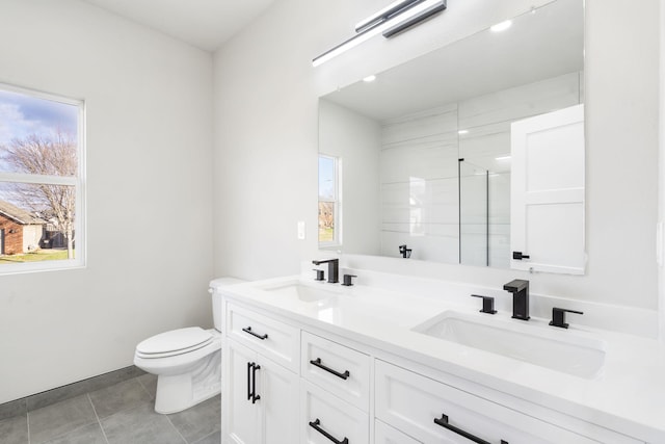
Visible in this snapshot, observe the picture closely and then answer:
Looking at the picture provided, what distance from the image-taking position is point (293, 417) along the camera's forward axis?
1.22 metres

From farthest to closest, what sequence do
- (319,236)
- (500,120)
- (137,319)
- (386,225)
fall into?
1. (137,319)
2. (319,236)
3. (386,225)
4. (500,120)

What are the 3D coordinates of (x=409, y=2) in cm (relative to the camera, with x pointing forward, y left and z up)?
(142, -35, 99)

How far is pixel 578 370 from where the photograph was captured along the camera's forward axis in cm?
92

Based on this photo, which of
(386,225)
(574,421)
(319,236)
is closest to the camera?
(574,421)

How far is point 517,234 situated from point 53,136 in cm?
293

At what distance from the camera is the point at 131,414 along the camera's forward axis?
1999 mm

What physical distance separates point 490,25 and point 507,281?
39.9 inches

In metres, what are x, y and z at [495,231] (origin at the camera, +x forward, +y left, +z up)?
(1.26, -0.65, -0.04)

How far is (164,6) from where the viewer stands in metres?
2.27

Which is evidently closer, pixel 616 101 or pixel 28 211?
pixel 616 101

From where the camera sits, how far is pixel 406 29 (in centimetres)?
151

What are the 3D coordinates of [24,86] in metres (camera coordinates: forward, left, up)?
(2.05, 2.00, 0.88)

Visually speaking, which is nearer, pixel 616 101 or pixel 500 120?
pixel 616 101

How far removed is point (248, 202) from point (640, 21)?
2278 millimetres

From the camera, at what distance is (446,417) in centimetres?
79

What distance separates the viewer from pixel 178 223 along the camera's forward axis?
273cm

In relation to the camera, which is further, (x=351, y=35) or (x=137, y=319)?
(x=137, y=319)

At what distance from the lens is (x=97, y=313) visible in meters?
2.30

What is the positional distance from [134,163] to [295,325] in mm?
2087

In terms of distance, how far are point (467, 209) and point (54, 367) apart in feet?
9.10

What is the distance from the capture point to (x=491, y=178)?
4.13 ft

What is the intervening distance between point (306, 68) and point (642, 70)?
164 cm
